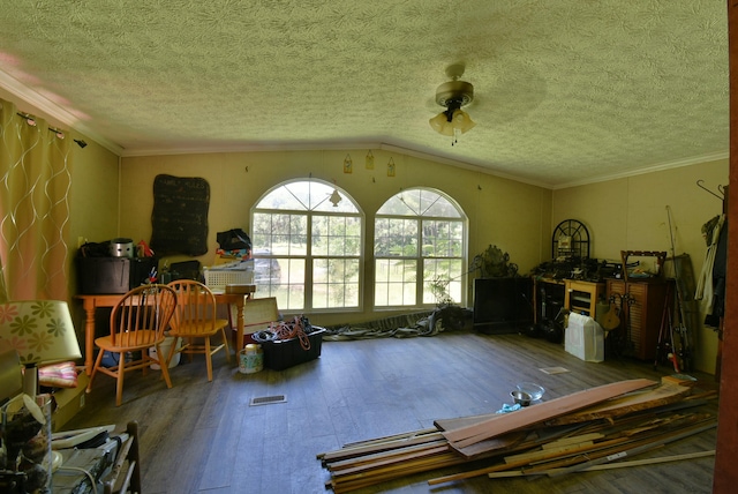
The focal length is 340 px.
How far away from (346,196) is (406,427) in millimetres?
3222

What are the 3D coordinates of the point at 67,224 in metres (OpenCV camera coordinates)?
(-2.47, -0.18, 2.80)

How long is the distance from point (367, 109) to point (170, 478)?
3142 mm

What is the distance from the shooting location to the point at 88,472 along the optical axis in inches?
43.6

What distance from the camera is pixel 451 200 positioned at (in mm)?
5266

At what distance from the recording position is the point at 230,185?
438cm

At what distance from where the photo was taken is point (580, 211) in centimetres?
507

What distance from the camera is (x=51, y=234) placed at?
2.67 meters

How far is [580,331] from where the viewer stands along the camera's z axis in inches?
153

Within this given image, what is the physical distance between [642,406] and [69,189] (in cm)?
468

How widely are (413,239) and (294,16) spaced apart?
3674mm

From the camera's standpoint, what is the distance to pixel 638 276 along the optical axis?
153 inches

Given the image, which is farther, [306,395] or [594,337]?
[594,337]

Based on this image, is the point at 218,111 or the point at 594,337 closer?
the point at 218,111

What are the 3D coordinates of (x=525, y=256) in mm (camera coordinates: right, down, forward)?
(2522, 158, 5523)

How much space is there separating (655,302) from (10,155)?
5814mm

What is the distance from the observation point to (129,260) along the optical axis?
126 inches

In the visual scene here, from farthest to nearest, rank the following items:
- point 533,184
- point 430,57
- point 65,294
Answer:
point 533,184
point 65,294
point 430,57

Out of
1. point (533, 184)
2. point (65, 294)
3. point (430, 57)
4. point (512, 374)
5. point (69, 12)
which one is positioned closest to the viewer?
point (69, 12)

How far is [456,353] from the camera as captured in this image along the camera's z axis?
399cm

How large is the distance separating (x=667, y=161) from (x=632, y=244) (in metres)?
1.04

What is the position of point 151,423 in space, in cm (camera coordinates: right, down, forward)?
(-150, 121, 236)

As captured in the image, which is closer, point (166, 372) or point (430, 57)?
point (430, 57)
